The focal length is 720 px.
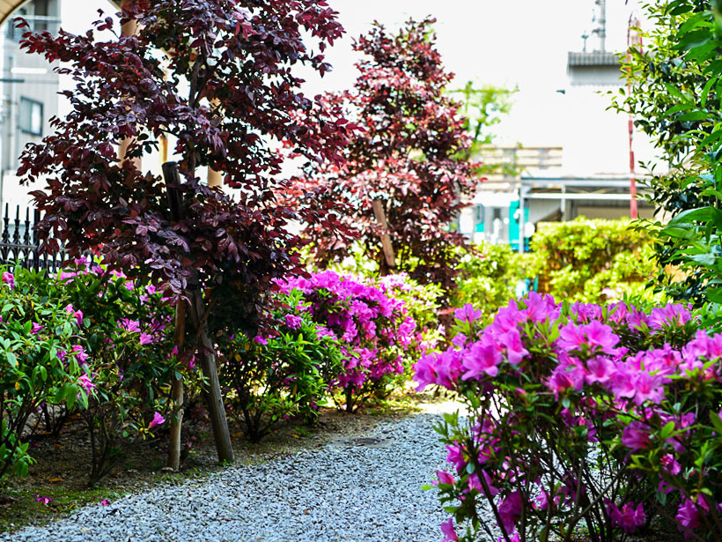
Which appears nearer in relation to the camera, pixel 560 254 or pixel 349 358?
pixel 349 358

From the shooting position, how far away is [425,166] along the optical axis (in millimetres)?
7720

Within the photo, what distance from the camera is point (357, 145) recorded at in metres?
7.96

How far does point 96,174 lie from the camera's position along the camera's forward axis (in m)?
3.43

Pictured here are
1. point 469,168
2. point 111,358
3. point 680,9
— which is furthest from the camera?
point 469,168

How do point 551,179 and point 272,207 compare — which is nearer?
point 272,207

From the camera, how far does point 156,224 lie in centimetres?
344

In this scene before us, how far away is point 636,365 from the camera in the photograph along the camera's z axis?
1881 millimetres

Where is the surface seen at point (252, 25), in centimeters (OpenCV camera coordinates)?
(-58, -132, 385)

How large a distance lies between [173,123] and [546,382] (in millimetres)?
2490

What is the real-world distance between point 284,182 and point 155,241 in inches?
33.9

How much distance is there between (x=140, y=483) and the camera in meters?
3.66

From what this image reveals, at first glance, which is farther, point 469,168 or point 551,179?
point 551,179

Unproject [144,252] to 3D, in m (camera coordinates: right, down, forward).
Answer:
(-0.98, -0.08, 3.27)

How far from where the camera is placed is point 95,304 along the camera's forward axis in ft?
12.5

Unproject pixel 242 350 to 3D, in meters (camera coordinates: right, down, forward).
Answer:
(-0.74, 0.50, 4.51)

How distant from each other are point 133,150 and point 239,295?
960 mm

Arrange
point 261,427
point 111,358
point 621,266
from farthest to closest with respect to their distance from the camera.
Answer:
point 621,266, point 261,427, point 111,358

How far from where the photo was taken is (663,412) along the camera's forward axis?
1.81m

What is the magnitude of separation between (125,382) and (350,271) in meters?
4.37

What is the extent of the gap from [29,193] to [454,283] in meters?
5.42

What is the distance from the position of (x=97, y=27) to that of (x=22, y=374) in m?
1.98

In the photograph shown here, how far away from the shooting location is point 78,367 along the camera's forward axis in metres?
3.12
